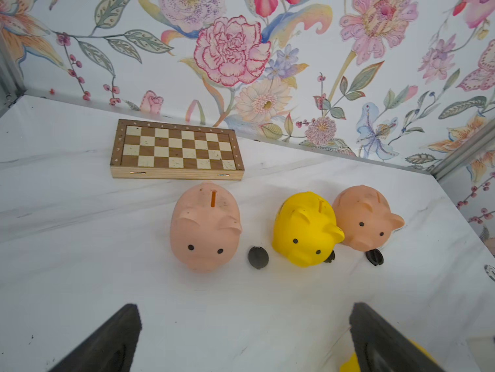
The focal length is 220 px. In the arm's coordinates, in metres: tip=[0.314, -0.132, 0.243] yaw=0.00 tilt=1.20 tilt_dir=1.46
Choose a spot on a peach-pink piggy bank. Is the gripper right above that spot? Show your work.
Peach-pink piggy bank: pixel (206, 228)
Spot straight below the gripper: (194, 368)
Error right in the picture ≈ -0.012 m (measured parallel to the ground, though from here the point appears right of the landing spot)
Error up in the picture ≈ 0.120 m
Picture right, in the arm's axes = (cos(yaw), sin(yaw)) = (cos(0.00), sin(0.00)) = (1.000, 0.000)
Picture up, in the arm's axes = (-sin(yaw), cos(yaw)) = (0.000, 1.000)
Move = error right × picture right + error up × picture up = -0.012 × (1.000, 0.000) + 0.120 × (0.000, 1.000) = (-0.012, 0.120) m
Target = tip + move = (0.314, -0.132) + (-0.012, 0.120) = (0.302, -0.012) m
Length of the move = √((-0.012)² + 0.120²) = 0.121 m
Lined up (within 0.02 m)? 0.121 ≥ 0.02, so no
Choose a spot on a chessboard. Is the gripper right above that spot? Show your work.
Chessboard: pixel (158, 151)
Spot straight below the gripper: (194, 368)
Error right in the picture ≈ -0.113 m
Error up in the picture ≈ 0.300 m
Picture right, in the arm's axes = (cos(yaw), sin(yaw)) = (cos(0.00), sin(0.00)) = (1.000, 0.000)
Picture up, in the arm's axes = (-sin(yaw), cos(yaw)) = (0.000, 1.000)
Move = error right × picture right + error up × picture up = -0.113 × (1.000, 0.000) + 0.300 × (0.000, 1.000) = (-0.113, 0.300) m
Target = tip + move = (0.314, -0.132) + (-0.113, 0.300) = (0.201, 0.168) m
Length of the move = √((-0.113)² + 0.300²) = 0.321 m
Lined up (within 0.02 m)? 0.321 ≥ 0.02, so no
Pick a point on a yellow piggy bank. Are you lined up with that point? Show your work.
Yellow piggy bank: pixel (306, 233)
Spot straight below the gripper: (194, 368)
Error right in the picture ≈ 0.131 m
Error up in the picture ≈ 0.142 m
Picture right, in the arm's axes = (cos(yaw), sin(yaw)) = (cos(0.00), sin(0.00)) = (1.000, 0.000)
Picture up, in the arm's axes = (-sin(yaw), cos(yaw)) = (0.000, 1.000)
Move = error right × picture right + error up × picture up = 0.131 × (1.000, 0.000) + 0.142 × (0.000, 1.000) = (0.131, 0.142) m
Target = tip + move = (0.314, -0.132) + (0.131, 0.142) = (0.445, 0.010) m
Length of the move = √(0.131² + 0.142²) = 0.193 m
Lined up (within 0.02 m)? 0.193 ≥ 0.02, so no
